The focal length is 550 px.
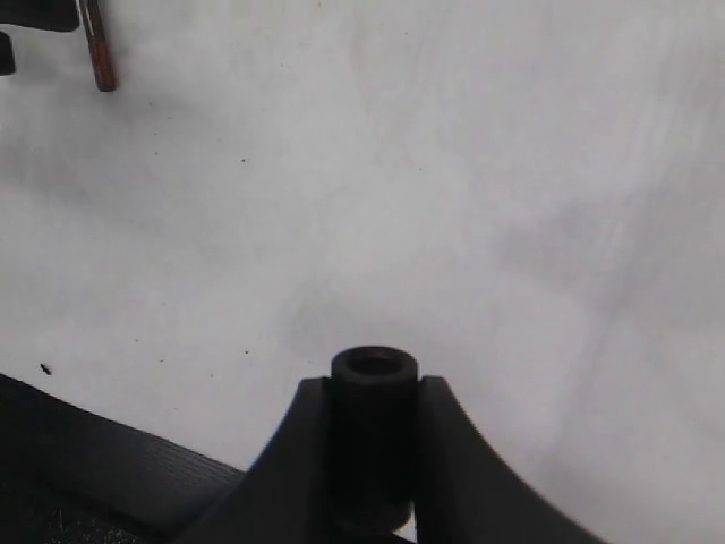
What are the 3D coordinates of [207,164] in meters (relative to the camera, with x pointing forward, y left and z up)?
(0.318, 0.092, 0.048)

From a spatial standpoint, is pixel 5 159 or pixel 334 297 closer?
pixel 334 297

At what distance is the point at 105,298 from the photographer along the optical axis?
325 millimetres

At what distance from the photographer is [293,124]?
0.311 meters

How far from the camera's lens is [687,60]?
28.3cm

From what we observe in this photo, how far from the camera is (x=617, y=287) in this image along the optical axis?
285mm

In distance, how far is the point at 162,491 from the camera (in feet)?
1.041

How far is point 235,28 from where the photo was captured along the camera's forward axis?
0.318 meters

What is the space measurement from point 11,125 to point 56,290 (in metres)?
0.104

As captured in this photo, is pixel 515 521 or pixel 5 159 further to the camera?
pixel 5 159

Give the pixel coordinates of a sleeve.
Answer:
(374, 368)

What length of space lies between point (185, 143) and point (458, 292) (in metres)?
0.176

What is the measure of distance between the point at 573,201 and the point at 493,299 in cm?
6.6

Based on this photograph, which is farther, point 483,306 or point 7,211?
point 7,211

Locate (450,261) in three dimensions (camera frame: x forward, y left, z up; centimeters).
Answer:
(29.7, -4.4, -0.6)

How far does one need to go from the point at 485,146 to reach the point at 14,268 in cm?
28.4

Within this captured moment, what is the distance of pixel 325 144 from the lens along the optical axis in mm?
309

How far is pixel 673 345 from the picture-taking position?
0.921 feet
